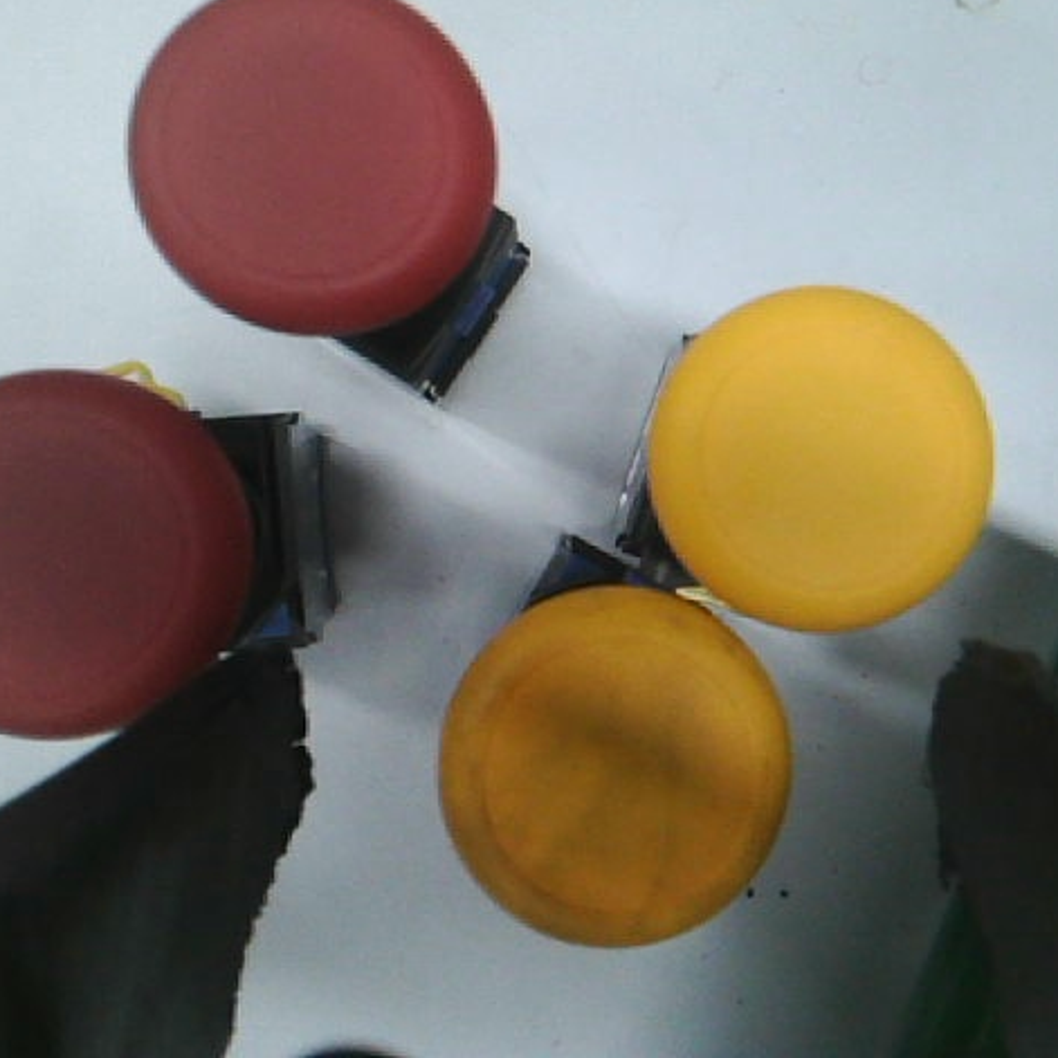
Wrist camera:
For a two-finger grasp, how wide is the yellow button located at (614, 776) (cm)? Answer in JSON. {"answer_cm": 3.7}
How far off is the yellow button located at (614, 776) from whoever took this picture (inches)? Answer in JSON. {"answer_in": 4.6}
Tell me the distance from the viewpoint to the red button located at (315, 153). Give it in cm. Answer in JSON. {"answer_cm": 11.6}
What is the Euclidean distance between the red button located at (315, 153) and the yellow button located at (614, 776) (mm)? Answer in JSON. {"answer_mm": 73}
